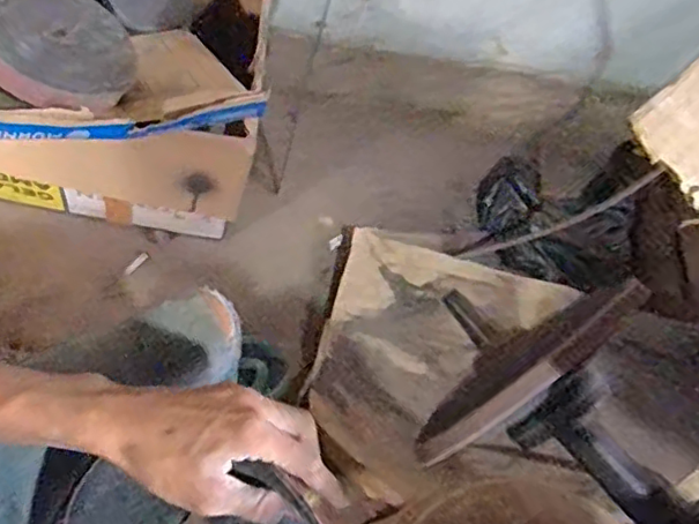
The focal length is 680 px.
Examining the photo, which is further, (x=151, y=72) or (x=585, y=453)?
(x=151, y=72)

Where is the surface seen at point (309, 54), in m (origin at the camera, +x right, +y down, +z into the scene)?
(-0.076, -0.373, 1.214)

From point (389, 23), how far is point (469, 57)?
17.1 cm

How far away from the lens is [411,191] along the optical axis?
1.31 meters

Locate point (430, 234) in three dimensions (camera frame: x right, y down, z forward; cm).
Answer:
(13.1, -5.0, 126.8)

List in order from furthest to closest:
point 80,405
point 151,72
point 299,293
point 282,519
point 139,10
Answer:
point 299,293 → point 139,10 → point 151,72 → point 282,519 → point 80,405

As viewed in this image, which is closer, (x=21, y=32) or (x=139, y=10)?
(x=21, y=32)

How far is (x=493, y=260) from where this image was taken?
4.172 ft

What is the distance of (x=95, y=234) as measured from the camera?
3.528 feet

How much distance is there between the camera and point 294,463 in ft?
1.34

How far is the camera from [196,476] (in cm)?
37.9

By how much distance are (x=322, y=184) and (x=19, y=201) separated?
1.750 ft

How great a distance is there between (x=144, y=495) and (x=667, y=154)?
13.89 inches

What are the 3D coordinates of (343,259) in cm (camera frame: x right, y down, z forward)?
(-1.8, -0.6, 119.5)

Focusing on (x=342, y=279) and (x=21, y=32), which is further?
(x=342, y=279)

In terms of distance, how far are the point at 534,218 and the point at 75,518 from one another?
3.380 ft

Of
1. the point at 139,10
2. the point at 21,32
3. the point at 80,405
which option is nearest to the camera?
the point at 80,405

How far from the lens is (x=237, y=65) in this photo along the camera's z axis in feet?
3.83

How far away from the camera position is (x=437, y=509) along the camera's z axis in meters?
0.70

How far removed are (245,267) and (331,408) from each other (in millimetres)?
267

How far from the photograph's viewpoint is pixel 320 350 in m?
1.11

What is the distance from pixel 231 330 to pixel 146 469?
0.804 ft
